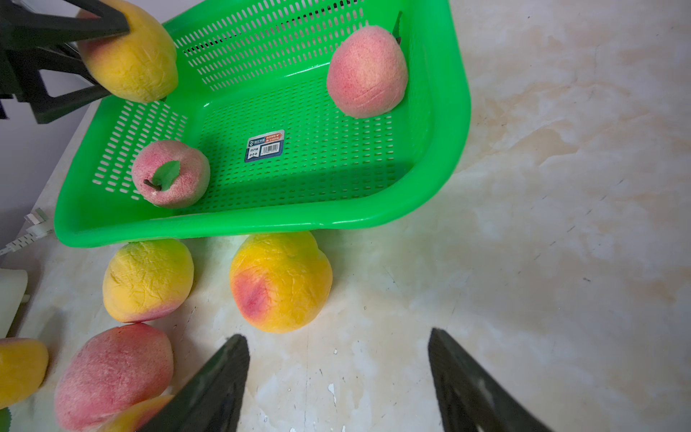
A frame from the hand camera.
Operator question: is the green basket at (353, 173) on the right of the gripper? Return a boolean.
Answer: true
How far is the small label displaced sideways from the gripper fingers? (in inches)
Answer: 3.7 in to the left
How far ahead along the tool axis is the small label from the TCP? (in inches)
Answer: 9.6 in
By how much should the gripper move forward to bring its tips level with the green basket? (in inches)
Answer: 6.9 in
